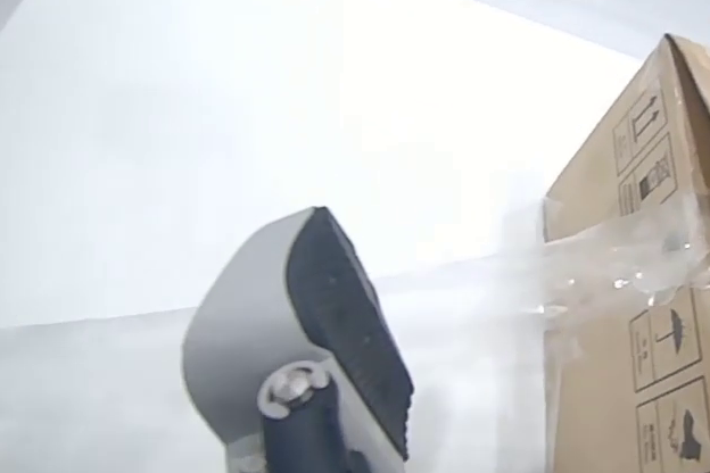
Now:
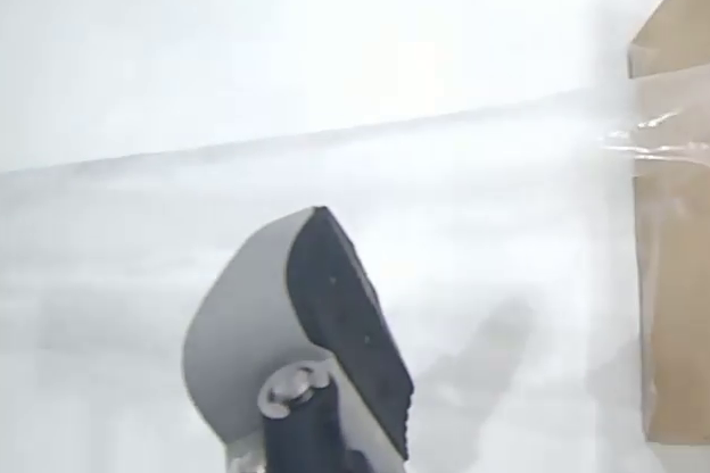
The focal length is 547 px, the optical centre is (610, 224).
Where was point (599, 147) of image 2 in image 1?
[520, 291]
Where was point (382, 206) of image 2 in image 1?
hidden
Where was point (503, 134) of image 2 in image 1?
[435, 284]
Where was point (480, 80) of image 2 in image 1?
[417, 237]
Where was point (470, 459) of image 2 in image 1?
out of view
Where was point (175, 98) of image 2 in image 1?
[150, 263]
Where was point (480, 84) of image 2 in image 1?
[417, 241]
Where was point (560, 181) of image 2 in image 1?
[484, 323]
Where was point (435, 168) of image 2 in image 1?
hidden
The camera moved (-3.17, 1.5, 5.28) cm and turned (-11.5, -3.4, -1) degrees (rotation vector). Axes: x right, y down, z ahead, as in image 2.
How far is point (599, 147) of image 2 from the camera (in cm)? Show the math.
Same point in image 1: (520, 291)
Lens distortion: small
Without the rotation = (520, 291) rotated by (11.5, 3.4, 1) degrees = (553, 179)
Parallax in x = 553 - 599 = -46 px
Pixels from centre = 553 - 610 = -57 px
Depth = (focal length · move right - pixels from centre · move ahead) / parallax = (547 · (-3.17) - (-57) · 5.28) / (-46) = (-1733.99 - (-300.96)) / (-46) = -1433.03 / (-46) = 31.2 cm
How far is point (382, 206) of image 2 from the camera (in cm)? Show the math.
Same point in image 1: hidden, so can't triangulate
Estimated depth ≈ 24.7 cm
